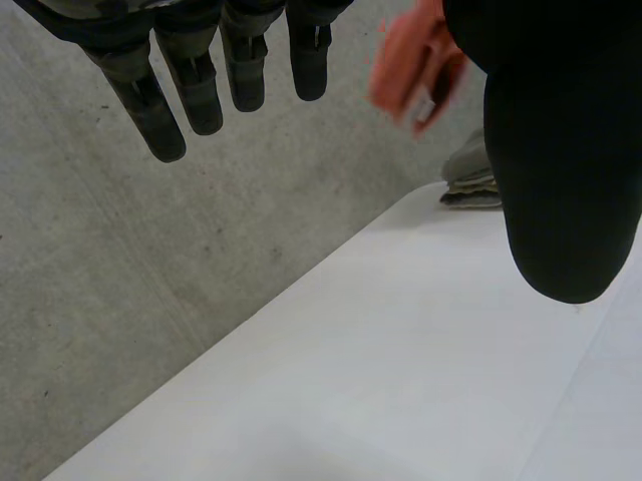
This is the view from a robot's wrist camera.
Pixel (449, 256) has a depth from the camera of 58.1 cm.
Seen from the camera, pixel (81, 183) lies at a depth of 58.8 cm.
Between pixel (37, 192) and pixel (466, 132), the one lying at greater depth is pixel (466, 132).
Seen from the camera, pixel (42, 384) lies at a depth of 55.6 cm.
